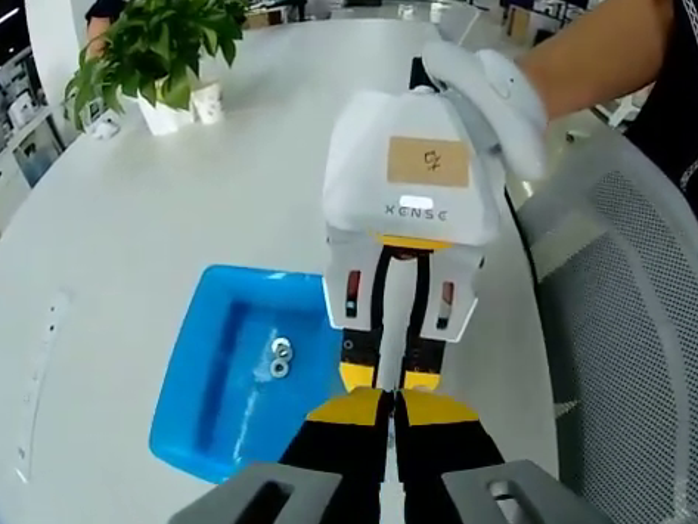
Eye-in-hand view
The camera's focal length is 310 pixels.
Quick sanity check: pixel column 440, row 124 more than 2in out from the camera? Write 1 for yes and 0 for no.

1

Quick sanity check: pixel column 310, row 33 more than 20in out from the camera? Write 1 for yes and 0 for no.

1

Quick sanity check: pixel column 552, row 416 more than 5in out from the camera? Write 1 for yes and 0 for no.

1

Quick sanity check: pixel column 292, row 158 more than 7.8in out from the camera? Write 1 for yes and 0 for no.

1

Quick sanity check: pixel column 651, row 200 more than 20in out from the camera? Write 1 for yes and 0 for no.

0

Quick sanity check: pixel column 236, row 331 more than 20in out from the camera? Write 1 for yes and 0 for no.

0

